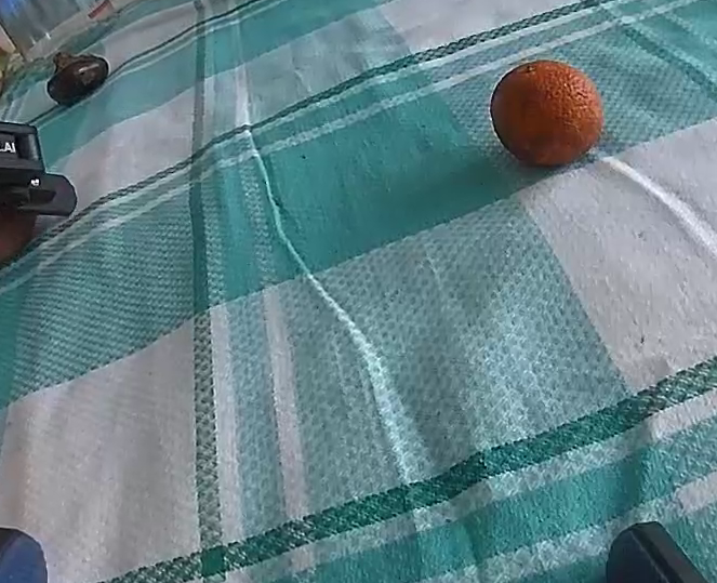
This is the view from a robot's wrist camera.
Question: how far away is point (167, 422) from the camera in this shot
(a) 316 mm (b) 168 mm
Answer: (b)

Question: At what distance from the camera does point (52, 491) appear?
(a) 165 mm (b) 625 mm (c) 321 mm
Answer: (a)

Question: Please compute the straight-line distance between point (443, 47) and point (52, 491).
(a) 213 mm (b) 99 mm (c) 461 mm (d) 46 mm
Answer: (a)

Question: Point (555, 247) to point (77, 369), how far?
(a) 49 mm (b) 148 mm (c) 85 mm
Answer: (b)

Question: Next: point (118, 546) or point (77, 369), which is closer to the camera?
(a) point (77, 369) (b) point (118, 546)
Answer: (b)

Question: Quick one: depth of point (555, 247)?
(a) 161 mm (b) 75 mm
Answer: (a)

